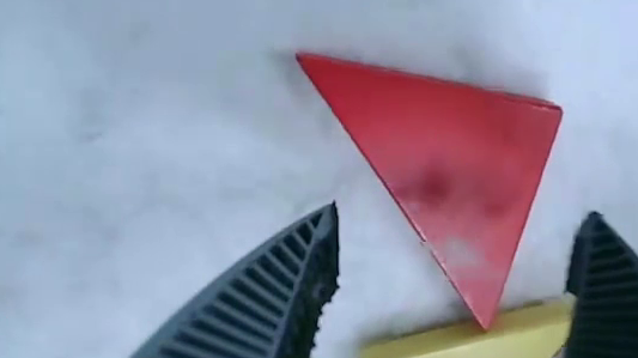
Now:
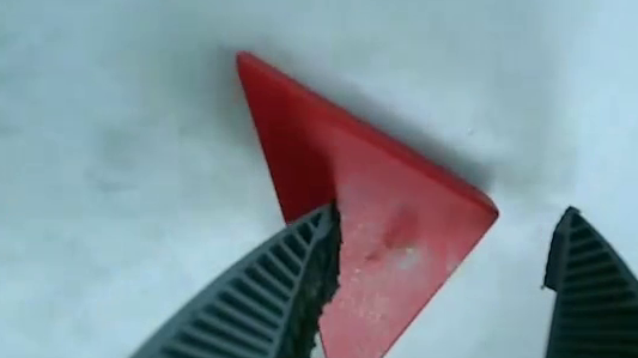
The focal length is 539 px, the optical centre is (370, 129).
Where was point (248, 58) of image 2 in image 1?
moved
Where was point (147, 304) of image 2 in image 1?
[171, 251]
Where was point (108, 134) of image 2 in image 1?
[88, 95]
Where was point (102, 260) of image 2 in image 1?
[118, 218]
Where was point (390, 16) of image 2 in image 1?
out of view
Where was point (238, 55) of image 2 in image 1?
moved
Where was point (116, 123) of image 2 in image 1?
[92, 83]
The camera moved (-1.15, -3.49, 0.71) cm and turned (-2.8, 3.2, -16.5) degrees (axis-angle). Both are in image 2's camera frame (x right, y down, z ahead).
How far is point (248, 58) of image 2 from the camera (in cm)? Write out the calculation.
In image 1: it moved, so can't triangulate
Estimated depth ≈ 11.2 cm
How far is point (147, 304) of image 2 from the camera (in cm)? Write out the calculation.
In image 1: (171, 251)
Lens distortion: small
Without the rotation = (171, 251) rotated by (2.8, -3.2, 16.5) degrees = (115, 160)
Parallax in y = 160 - 304 = -144 px
Pixels from centre = 160 - 129 = 31 px
Depth = (focal length · move down - pixels from centre · move ahead) / parallax = (539 · (-3.49) - 31 · 0.71) / (-144) = (-1881.11 - 22.01) / (-144) = -1903.12 / (-144) = 13.2 cm
